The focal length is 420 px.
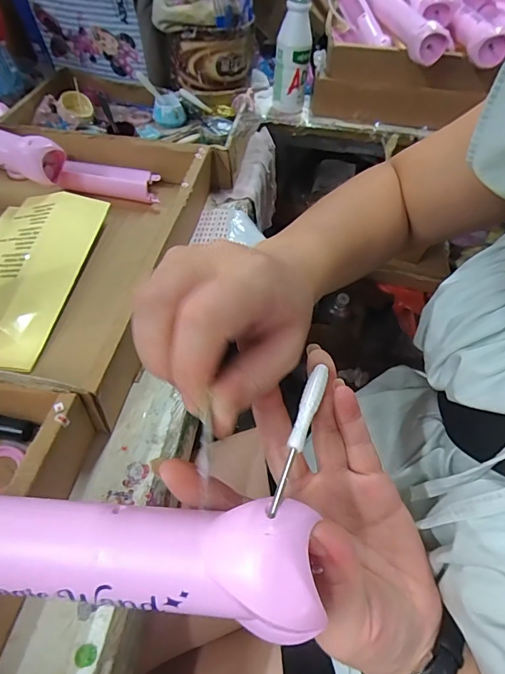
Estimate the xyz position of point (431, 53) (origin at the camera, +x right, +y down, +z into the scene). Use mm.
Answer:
(236, -372, 550)

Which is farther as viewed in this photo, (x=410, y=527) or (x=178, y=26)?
(x=178, y=26)

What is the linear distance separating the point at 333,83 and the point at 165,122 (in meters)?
0.263

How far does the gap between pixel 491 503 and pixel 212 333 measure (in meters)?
0.133

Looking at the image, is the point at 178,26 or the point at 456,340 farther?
the point at 178,26

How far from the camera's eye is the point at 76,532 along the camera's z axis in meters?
0.168

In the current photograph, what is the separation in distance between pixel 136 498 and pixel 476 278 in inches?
9.96

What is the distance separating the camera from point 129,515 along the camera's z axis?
0.170m

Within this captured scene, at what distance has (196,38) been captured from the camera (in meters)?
0.567

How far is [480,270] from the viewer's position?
0.238 metres

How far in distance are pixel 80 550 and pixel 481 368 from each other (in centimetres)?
19.9

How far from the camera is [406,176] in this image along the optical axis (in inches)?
12.58

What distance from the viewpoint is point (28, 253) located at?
1.301 ft

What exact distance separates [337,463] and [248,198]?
389 mm

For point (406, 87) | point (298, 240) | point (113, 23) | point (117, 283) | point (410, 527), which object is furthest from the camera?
point (406, 87)

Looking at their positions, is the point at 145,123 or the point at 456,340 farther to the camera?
the point at 145,123

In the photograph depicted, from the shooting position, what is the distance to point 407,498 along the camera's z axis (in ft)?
0.846

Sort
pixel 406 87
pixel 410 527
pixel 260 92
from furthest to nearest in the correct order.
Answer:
pixel 260 92 > pixel 406 87 > pixel 410 527

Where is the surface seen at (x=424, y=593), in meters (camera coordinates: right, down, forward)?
(0.083, 0.124, 0.202)

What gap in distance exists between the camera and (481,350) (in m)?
0.210

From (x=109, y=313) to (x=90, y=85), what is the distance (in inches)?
17.34

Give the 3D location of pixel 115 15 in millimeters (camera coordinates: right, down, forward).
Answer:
(-177, -415, 540)

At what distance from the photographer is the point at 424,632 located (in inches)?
7.73
